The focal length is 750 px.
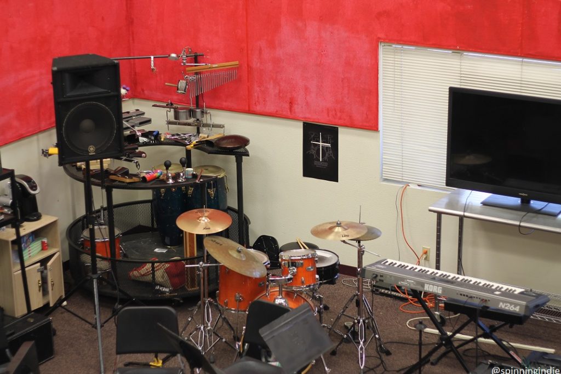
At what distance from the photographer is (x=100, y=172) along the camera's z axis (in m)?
6.11

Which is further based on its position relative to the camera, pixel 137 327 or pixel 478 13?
pixel 478 13

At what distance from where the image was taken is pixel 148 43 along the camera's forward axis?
24.2 ft

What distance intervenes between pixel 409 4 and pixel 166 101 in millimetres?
2663

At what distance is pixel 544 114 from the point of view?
17.6 ft

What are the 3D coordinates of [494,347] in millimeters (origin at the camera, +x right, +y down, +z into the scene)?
(1667, 1248, 5801)

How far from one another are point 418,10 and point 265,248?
262cm

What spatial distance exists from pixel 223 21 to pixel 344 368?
3.37 m

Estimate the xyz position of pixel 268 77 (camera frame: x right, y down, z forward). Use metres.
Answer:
(-0.11, -1.01, 6.90)

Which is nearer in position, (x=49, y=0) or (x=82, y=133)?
(x=82, y=133)

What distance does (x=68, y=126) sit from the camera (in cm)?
521

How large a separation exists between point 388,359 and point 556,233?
1.59 m

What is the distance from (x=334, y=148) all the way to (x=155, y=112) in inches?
77.5

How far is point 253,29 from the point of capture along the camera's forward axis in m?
6.84

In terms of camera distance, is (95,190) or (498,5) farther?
(95,190)

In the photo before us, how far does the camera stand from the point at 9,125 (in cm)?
625

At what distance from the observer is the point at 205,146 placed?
6.71m

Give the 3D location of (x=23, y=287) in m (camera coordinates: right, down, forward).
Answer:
(-2.06, 0.81, 5.98)

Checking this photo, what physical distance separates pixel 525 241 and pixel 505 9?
6.06 feet

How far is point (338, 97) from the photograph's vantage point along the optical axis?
6.60 meters

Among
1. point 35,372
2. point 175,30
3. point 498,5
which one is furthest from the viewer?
point 175,30

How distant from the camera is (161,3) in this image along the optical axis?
7.21 meters

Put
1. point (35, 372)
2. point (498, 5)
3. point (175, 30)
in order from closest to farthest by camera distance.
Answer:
point (35, 372) < point (498, 5) < point (175, 30)
